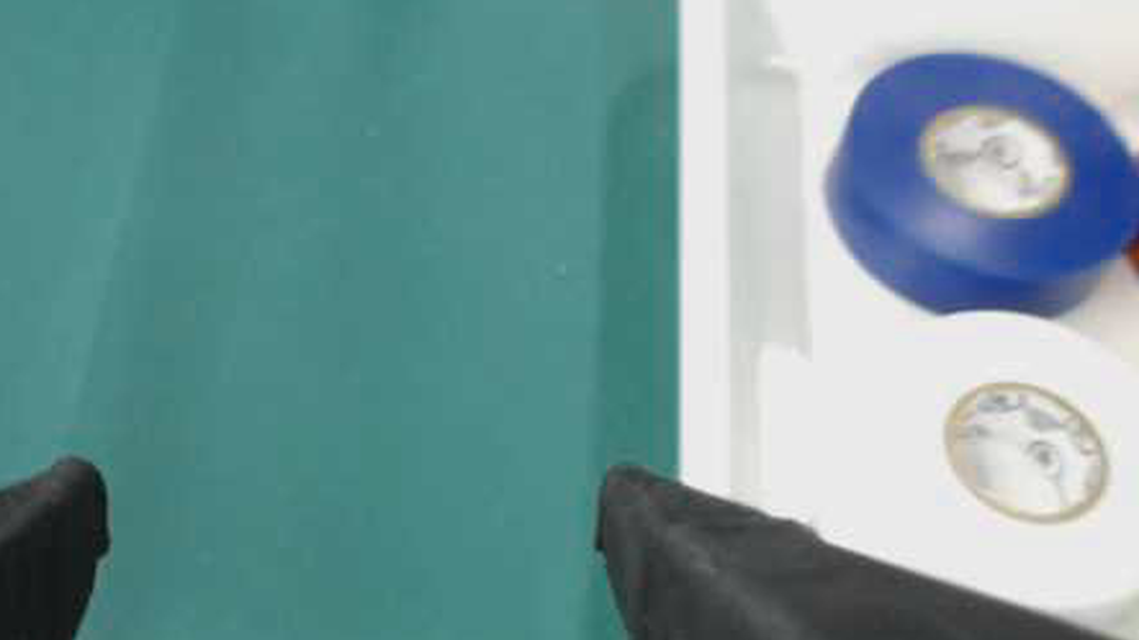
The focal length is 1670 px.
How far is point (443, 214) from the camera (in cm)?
41.5
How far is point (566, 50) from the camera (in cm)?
44.9
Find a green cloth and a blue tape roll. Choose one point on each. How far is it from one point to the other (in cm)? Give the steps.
Green cloth: pixel (214, 152), depth ≈ 41.9 cm
Blue tape roll: pixel (980, 186), depth ≈ 40.8 cm
Gap in the image plane ≈ 18.9 cm
Depth gap = 41.9 - 40.8 = 1.1 cm
Straight-line distance = sqrt(gap in the image plane^2 + depth gap^2) = sqrt(18.9^2 + 1.1^2) = 18.9 cm
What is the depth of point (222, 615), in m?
0.353
